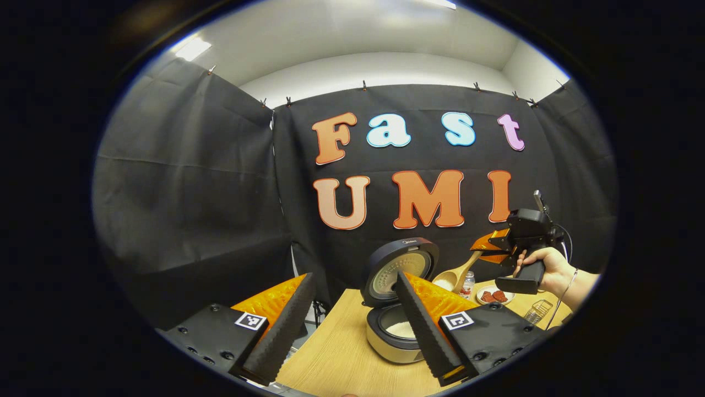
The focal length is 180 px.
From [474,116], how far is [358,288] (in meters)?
1.340

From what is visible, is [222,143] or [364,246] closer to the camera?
[222,143]

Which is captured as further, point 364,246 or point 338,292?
point 338,292

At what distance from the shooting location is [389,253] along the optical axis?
12.43 inches

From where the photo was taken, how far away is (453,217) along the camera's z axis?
765 millimetres

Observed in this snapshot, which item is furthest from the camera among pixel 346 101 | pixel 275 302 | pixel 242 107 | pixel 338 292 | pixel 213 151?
pixel 338 292

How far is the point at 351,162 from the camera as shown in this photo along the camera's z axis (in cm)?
91.4

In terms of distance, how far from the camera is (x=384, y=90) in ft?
2.787

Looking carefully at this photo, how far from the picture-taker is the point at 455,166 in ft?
2.489

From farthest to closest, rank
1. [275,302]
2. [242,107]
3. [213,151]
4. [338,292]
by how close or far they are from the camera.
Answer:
[338,292]
[242,107]
[213,151]
[275,302]

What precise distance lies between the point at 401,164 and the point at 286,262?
910 millimetres

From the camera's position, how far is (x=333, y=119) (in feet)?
3.043

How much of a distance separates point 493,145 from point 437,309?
1.016m

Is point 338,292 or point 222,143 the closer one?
point 222,143

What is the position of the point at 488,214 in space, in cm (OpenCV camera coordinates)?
(70.2, 8.9, 70.5)

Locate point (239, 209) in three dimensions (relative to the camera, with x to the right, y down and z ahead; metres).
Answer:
(-0.513, 0.053, 0.681)

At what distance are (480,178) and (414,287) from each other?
87.4 centimetres

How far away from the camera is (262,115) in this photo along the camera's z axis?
871 mm

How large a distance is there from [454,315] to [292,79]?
166.9cm

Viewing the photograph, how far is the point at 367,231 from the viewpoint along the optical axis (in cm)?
89.8

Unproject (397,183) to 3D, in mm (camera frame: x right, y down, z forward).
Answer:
(223, -87, 847)

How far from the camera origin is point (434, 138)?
2.574 feet

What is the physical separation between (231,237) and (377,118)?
977 millimetres
